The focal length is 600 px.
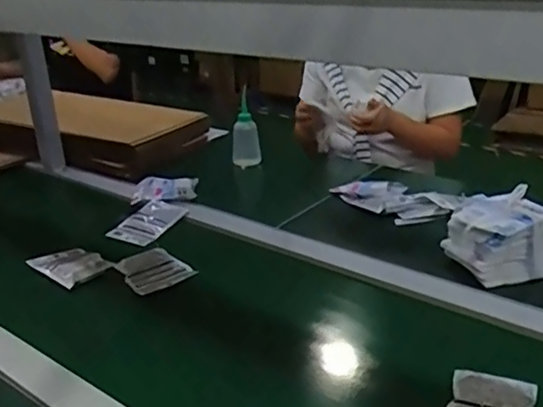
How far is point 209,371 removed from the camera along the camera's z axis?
3.246 feet

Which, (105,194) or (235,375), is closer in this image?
(235,375)

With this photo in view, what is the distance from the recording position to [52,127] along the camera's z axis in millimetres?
1356

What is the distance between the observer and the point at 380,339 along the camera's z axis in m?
1.114

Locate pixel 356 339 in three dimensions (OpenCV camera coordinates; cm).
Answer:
(16.0, 25.4, 111.5)

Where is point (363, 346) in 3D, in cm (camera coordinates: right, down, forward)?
(17.1, 26.6, 110.4)

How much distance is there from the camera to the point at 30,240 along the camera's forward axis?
142.3 centimetres

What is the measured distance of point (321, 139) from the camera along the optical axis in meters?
1.366

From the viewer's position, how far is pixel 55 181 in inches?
52.90

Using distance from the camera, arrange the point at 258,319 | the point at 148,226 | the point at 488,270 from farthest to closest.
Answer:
the point at 148,226 → the point at 258,319 → the point at 488,270

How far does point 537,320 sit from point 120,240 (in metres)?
0.703

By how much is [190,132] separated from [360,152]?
1.385 feet

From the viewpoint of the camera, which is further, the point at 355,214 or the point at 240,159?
the point at 240,159

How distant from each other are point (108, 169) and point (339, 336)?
0.622 meters

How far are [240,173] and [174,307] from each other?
0.507 m

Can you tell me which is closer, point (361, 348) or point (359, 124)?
point (361, 348)

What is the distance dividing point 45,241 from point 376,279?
2.783 feet

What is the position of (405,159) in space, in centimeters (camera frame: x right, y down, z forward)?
(34.3, -11.1, 151.4)

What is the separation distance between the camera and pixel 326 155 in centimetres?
140.8

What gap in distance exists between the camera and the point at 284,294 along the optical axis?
101.2 cm

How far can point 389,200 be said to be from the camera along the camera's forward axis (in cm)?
110.7

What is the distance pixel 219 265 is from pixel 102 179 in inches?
20.05

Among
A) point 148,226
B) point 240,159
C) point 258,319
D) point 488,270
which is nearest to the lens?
point 488,270
